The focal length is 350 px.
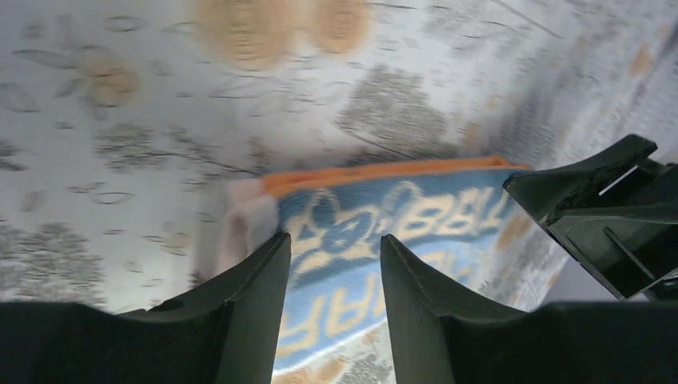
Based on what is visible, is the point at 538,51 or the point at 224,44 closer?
the point at 224,44

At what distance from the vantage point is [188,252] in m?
0.15

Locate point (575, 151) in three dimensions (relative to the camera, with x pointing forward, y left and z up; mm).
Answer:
(450, -310, 57)

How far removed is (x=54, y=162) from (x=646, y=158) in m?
0.37

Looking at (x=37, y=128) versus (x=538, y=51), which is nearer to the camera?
(x=37, y=128)

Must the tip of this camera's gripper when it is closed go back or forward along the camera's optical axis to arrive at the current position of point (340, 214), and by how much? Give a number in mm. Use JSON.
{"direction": "forward", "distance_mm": 34}

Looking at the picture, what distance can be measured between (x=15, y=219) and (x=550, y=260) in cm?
71.4

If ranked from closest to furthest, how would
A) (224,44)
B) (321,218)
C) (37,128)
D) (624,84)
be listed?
1. (37,128)
2. (224,44)
3. (321,218)
4. (624,84)

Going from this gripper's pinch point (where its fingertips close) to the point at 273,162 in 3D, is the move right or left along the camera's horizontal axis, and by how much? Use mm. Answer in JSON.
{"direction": "left", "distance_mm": 29}

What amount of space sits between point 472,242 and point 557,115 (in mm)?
183

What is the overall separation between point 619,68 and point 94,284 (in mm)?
560

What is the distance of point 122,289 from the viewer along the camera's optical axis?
14.0 cm

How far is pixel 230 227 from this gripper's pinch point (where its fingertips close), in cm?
5.0

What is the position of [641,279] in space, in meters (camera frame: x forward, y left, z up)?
(0.224, -0.199, -0.056)

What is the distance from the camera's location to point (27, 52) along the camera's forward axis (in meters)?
0.09

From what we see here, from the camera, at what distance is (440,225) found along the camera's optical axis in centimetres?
24.6

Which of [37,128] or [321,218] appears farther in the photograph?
[321,218]

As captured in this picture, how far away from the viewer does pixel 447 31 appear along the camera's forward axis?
0.20m

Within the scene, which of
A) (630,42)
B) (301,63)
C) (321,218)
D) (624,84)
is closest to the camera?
(301,63)

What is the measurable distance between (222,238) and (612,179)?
293 mm

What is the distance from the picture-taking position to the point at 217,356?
0.198 ft

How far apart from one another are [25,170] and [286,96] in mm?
93

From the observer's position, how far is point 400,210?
21.2 cm

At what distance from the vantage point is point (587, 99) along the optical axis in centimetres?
39.6

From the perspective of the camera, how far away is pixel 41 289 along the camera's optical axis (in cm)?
12.1

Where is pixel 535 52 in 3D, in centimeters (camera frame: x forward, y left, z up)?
(27.3, -15.6, 11.4)

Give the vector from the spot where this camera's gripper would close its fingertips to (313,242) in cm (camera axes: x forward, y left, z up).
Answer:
(3.1, 1.2, -0.5)
